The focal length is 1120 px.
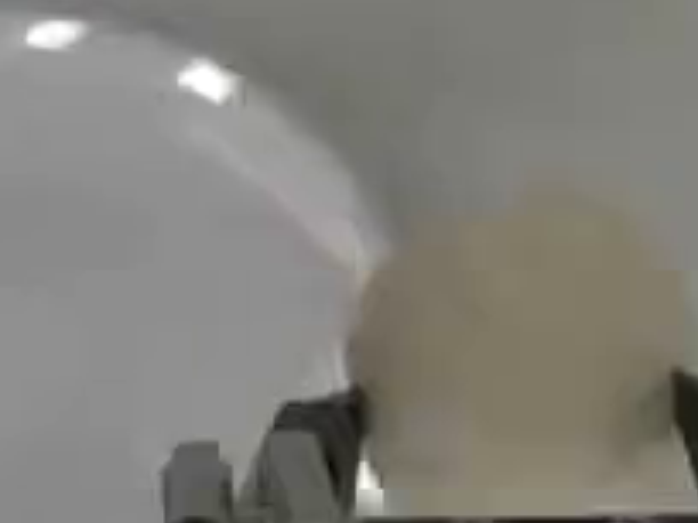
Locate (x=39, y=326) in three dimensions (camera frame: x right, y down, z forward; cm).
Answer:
(-10.8, 2.2, 41.1)

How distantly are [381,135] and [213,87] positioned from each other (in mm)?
76

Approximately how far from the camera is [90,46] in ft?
1.28

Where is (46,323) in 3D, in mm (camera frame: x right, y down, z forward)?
(-106, 21, 412)

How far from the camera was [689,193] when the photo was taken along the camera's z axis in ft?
1.60

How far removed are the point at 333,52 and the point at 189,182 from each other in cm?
7.8

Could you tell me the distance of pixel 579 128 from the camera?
0.47 m

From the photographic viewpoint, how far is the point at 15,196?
40.4 centimetres

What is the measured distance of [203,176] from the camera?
0.42 metres

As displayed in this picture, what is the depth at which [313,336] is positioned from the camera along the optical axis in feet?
1.43

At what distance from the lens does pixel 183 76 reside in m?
0.40

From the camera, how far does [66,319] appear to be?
414mm

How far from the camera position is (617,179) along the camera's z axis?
1.565 ft

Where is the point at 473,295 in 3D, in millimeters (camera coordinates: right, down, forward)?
(23, 6, 204)
